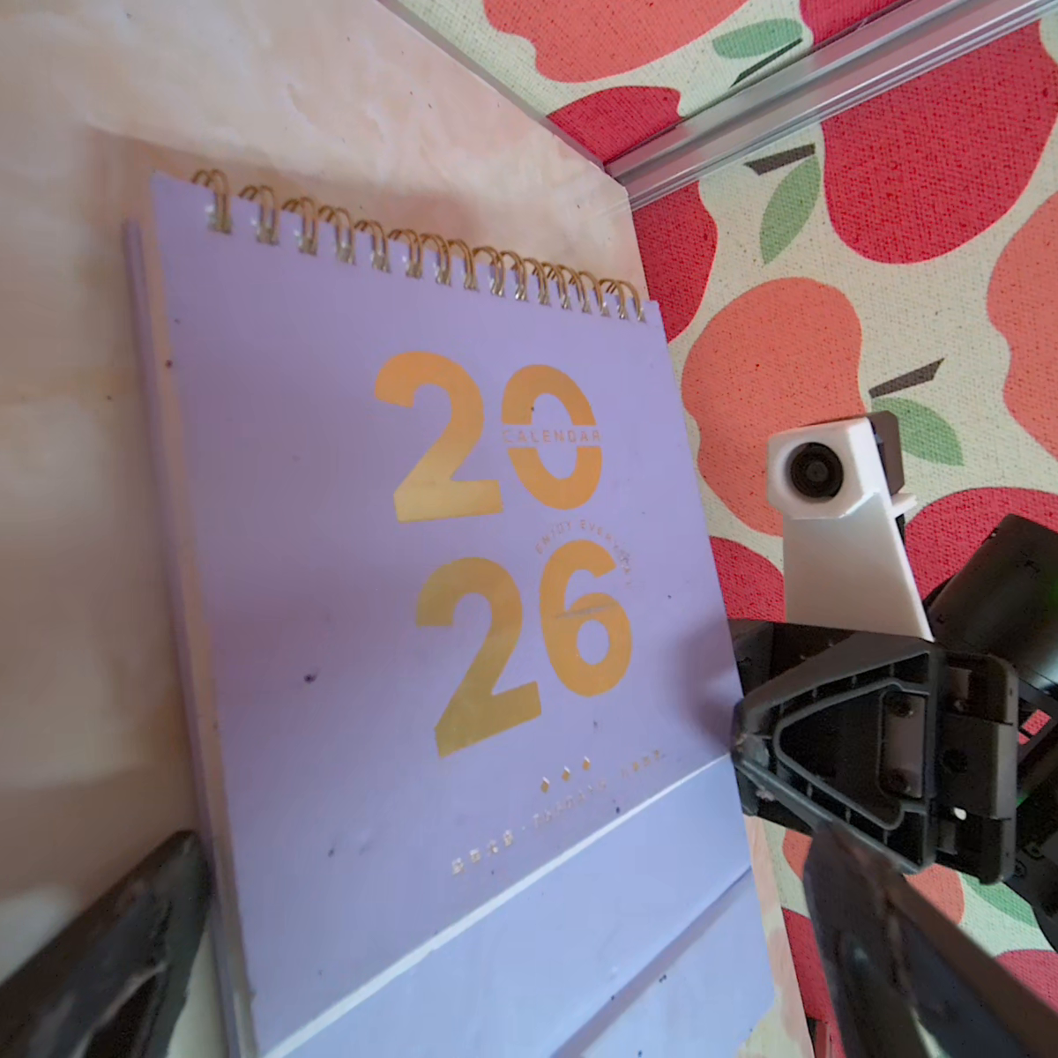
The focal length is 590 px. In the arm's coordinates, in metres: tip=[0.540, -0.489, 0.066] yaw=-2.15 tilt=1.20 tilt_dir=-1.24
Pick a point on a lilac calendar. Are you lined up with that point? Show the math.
Lilac calendar: at (464, 674)
Spot straight below the gripper: (402, 843)
Offset right in the picture ≈ 0.011 m
Offset up in the picture ≈ 0.029 m
Picture right, in the arm's axes = (cos(yaw), sin(yaw)) = (cos(-2.15), sin(-2.15)) = (-0.547, -0.837)
Picture up, in the arm's axes = (-sin(yaw), cos(yaw)) = (0.837, -0.547)
Move = offset right × picture right + offset up × picture up = 0.011 × (-0.547, -0.837) + 0.029 × (0.837, -0.547) = (0.018, -0.025) m
New position = tip + move = (0.540, -0.489) + (0.018, -0.025) = (0.558, -0.514) m
Distance to move = √(0.018² + (-0.025)²) = 0.031 m
Lined up (within 0.02 m)? 0.031 ≥ 0.02, so no
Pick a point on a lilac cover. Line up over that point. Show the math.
Lilac cover: at (358, 813)
Spot straight below the gripper: (402, 843)
Offset right in the picture ≈ -0.008 m
Offset up in the picture ≈ 0.005 m
Picture right, in the arm's axes = (cos(yaw), sin(yaw)) = (cos(-2.15), sin(-2.15)) = (-0.547, -0.837)
Picture up, in the arm's axes = (-sin(yaw), cos(yaw)) = (0.837, -0.547)
Move = offset right × picture right + offset up × picture up = -0.008 × (-0.547, -0.837) + 0.005 × (0.837, -0.547) = (0.009, 0.004) m
New position = tip + move = (0.540, -0.489) + (0.009, 0.004) = (0.549, -0.485) m
Distance to move = √(0.009² + 0.004²) = 0.010 m
Already lined up (within 0.02 m)? 0.010 < 0.02, so yes
